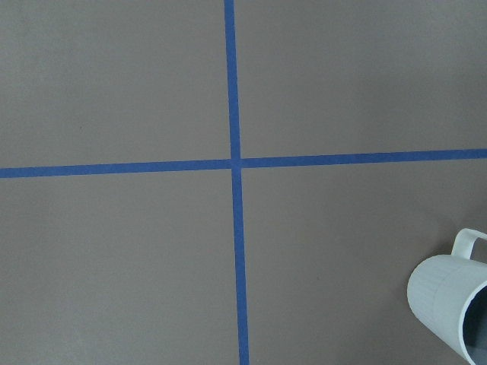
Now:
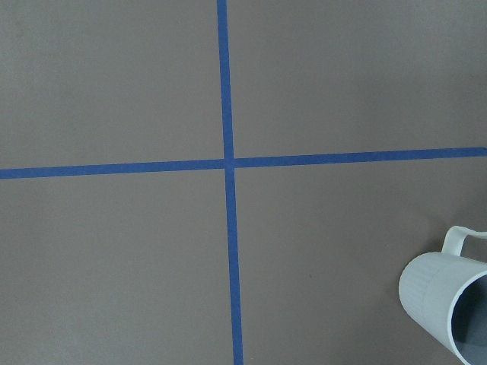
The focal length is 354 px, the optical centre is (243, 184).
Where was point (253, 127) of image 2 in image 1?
[260, 127]
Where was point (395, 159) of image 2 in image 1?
[404, 160]
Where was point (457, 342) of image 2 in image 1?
[468, 347]
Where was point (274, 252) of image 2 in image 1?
[280, 253]
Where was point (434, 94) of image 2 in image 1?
[445, 94]
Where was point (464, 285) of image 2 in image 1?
[476, 290]
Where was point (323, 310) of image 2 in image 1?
[330, 312]
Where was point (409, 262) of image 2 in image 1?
[418, 265]
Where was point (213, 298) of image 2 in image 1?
[219, 299]
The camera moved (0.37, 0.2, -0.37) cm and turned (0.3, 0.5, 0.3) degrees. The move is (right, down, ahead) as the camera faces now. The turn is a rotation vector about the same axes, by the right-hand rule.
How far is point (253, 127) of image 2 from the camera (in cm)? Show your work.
Same point in image 1: (260, 127)
Lens distortion: small
Corrected for the turn = (260, 127) rotated by (-0.3, -0.5, -0.3) degrees = (257, 129)
Parallax in x = 257 - 253 = 4 px, too small to triangulate
Depth by eye ~ 36.5 cm
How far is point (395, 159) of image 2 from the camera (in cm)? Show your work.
Same point in image 1: (404, 160)
Lens distortion: small
Corrected for the turn = (404, 160) rotated by (-0.3, -0.5, -0.3) degrees = (400, 161)
Parallax in x = 400 - 395 = 5 px, too small to triangulate
Depth by eye ~ 36.5 cm
